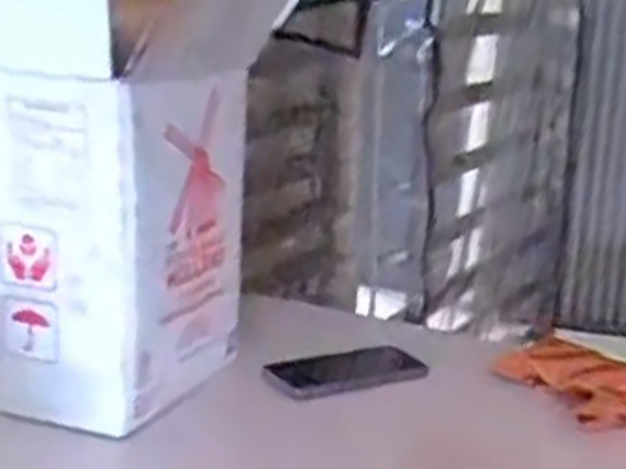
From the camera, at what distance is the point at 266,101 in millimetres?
1793

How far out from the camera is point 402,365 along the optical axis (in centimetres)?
116.7

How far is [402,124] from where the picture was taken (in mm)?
1239

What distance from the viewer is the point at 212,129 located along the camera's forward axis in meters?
1.043

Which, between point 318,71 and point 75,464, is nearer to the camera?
point 75,464

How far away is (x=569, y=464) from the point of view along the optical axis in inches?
41.55

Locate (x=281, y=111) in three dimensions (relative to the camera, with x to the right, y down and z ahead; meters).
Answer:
(-0.052, -0.201, 1.806)

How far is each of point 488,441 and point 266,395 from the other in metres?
0.231

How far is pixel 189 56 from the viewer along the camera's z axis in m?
0.998

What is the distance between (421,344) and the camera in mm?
1241

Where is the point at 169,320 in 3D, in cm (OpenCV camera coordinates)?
(-13.3, 8.0, 100.1)

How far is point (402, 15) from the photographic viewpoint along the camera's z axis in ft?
3.909

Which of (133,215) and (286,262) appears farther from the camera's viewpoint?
(286,262)

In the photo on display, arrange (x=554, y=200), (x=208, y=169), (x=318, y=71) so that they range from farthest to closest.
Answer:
(x=554, y=200), (x=318, y=71), (x=208, y=169)

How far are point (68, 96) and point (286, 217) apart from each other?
0.984m

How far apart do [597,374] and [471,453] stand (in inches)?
6.08

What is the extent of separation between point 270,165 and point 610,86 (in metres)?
1.004

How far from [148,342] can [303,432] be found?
207mm

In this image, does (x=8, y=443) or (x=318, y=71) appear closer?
(x=8, y=443)

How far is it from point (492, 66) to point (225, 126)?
810 millimetres

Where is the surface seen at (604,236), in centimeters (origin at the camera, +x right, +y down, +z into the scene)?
(77.3, 0.5, 286.6)

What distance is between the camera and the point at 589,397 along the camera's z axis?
1.078 m

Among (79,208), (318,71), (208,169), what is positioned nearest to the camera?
(79,208)
